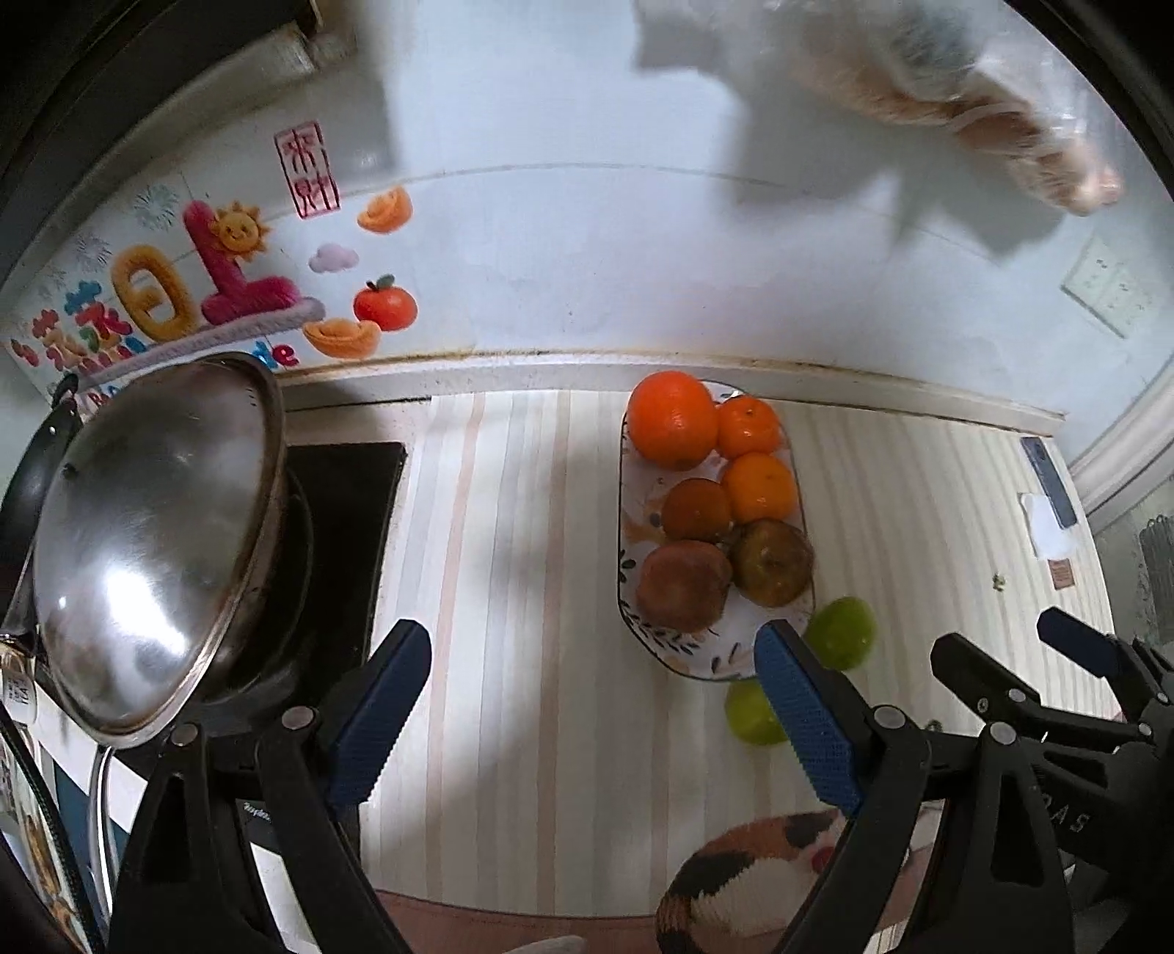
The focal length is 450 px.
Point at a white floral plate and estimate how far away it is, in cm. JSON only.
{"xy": [719, 654], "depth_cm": 31.0}
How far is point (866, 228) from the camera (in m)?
0.265
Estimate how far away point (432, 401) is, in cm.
43.3
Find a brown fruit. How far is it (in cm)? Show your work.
Position in the image: (682, 588)
Edges: (673, 629), (693, 541)
Apparent span = √((693 - 673)² + (629 - 541)²) = 90 px
Actual span ≈ 6.1 cm
Distance from the camera = focal length × actual span / apparent span = 450 × 6.1 / 90 = 30.5 cm
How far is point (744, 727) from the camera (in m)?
0.264
